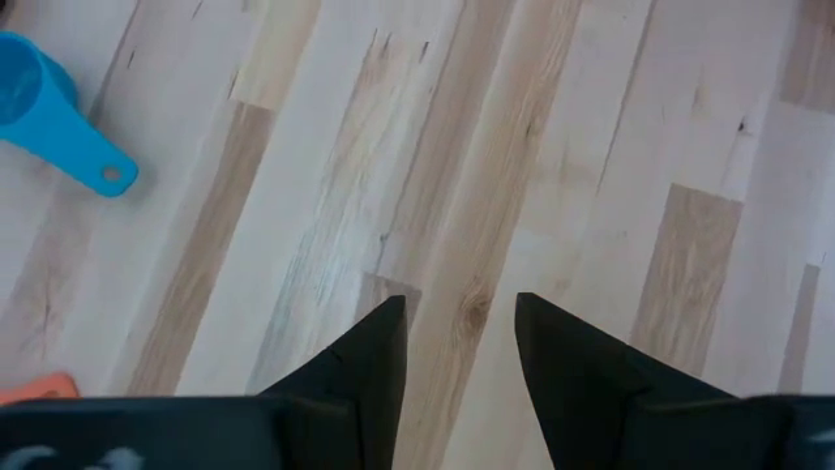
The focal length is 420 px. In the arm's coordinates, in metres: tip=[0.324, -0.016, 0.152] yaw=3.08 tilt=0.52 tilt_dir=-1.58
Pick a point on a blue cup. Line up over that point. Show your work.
Blue cup: at (45, 125)
Going straight down, the gripper lands at: (445, 312)
Gap right in the image ~ -0.247 m
Gap up in the image ~ 0.113 m
Image right, in the arm's axes = (cos(yaw), sin(yaw)) = (cos(3.08), sin(3.08)) = (-0.998, 0.062)
Image up, in the arm's axes = (-sin(yaw), cos(yaw)) = (-0.062, -0.998)
Move = gap right * image right + gap up * image up = -0.247 * (-0.998, 0.062) + 0.113 * (-0.062, -0.998) = (0.239, -0.128) m
Target = tip + move = (0.324, -0.016) + (0.239, -0.128) = (0.563, -0.144) m
Distance to move = sqrt(0.239**2 + (-0.128)**2) = 0.271 m
Lined up before moving (within 0.02 m)? 0.271 >= 0.02, so no
